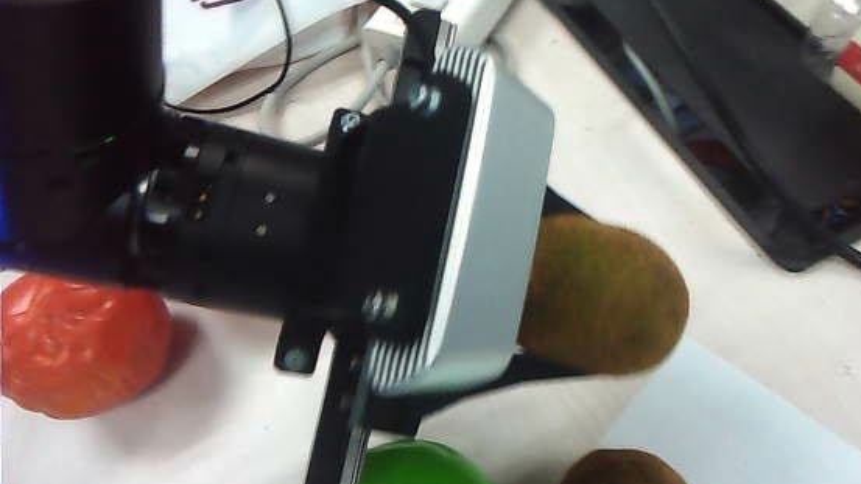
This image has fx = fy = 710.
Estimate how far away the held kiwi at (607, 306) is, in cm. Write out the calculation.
True size ≈ 4.8 cm
Endpoints: (594, 372), (623, 227)
Size in the image = sqrt((623 - 594)^2 + (372 - 227)^2) = 148 px
Depth = focal length * true size / size in the image = 710 * 4.8 / 148 = 23.0 cm
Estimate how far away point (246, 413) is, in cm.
34.7
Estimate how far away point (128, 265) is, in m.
0.195
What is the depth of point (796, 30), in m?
0.417
